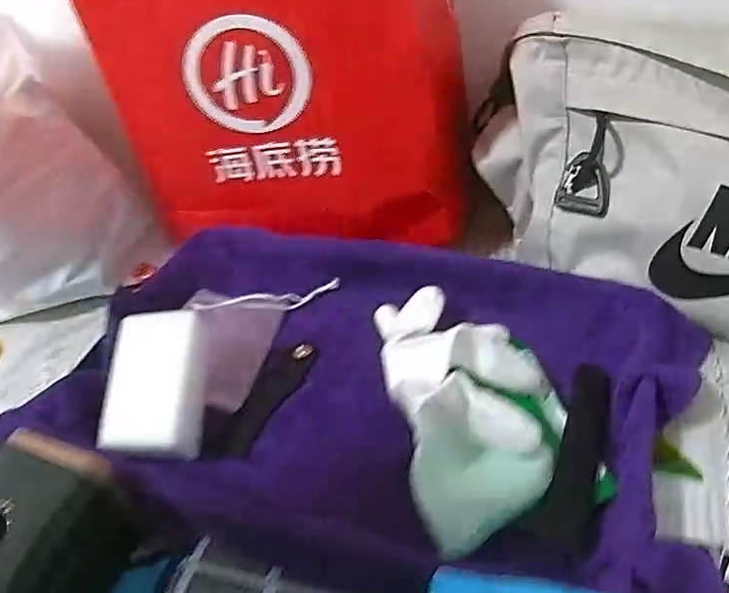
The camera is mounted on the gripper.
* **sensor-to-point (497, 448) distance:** 26.4 centimeters
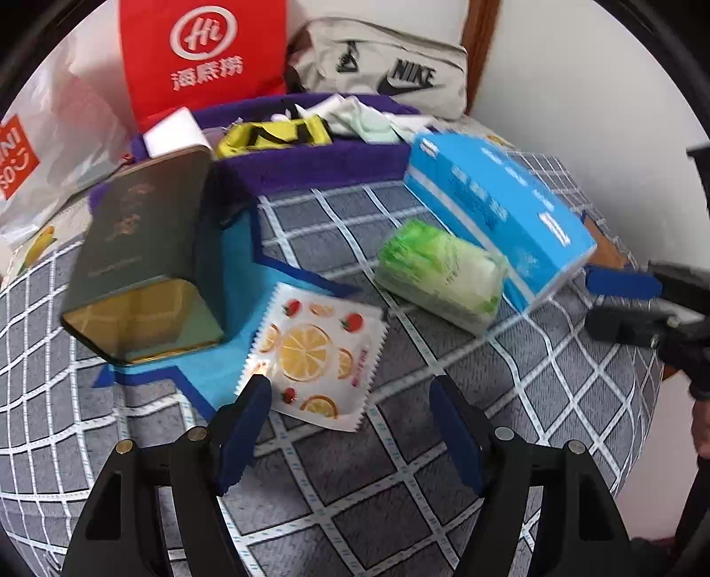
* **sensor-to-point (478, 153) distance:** 17.3 centimeters
